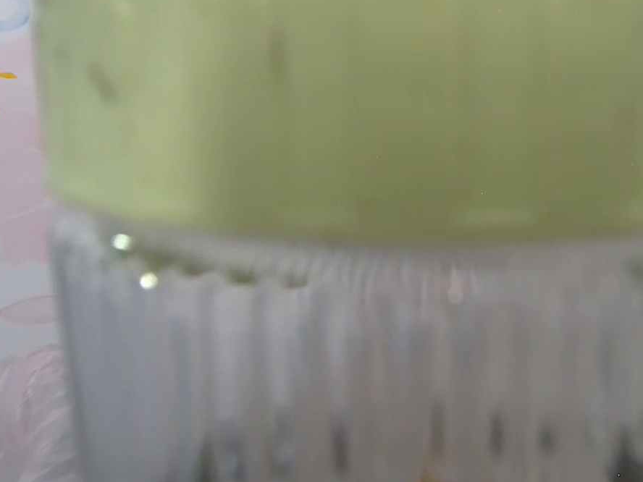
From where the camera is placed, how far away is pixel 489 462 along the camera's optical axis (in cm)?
7.7

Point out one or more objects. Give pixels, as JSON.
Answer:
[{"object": "clear ribbed jar", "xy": [405, 376]}]

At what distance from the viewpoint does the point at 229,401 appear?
8.7 cm

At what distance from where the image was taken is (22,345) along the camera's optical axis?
0.495 m

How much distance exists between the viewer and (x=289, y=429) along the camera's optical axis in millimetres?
81

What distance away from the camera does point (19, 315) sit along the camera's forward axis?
491 mm

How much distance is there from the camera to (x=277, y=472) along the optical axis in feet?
0.258

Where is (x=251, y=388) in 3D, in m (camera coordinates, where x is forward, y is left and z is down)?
(0.085, 0.010, 0.022)

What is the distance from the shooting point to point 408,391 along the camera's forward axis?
3.11 inches

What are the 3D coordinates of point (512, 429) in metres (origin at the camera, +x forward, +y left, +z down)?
(0.078, -0.031, 0.028)

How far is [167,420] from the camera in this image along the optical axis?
0.309ft
